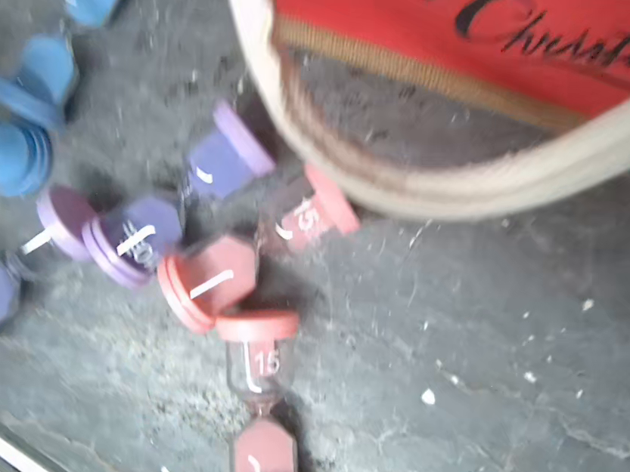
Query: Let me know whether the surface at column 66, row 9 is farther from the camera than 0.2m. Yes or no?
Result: Yes
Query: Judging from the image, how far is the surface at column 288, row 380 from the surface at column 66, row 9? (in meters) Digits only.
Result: 0.233
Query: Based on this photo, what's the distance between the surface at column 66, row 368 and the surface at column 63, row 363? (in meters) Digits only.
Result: 0.003
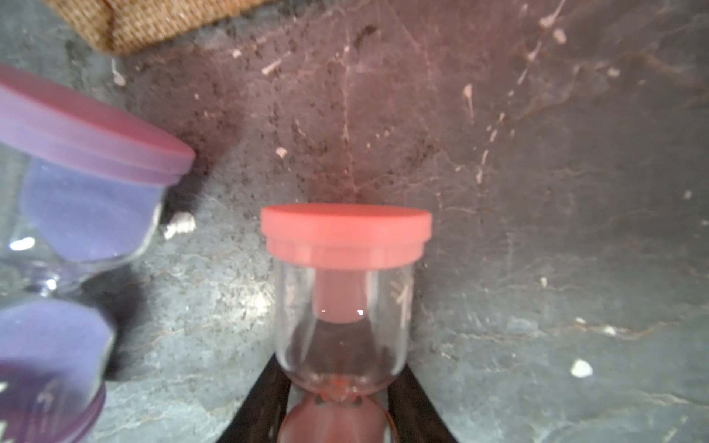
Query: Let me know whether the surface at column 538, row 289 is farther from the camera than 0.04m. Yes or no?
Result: Yes
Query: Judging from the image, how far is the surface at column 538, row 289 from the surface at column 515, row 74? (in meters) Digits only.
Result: 0.071
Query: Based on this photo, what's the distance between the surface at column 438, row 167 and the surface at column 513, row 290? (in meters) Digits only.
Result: 0.052
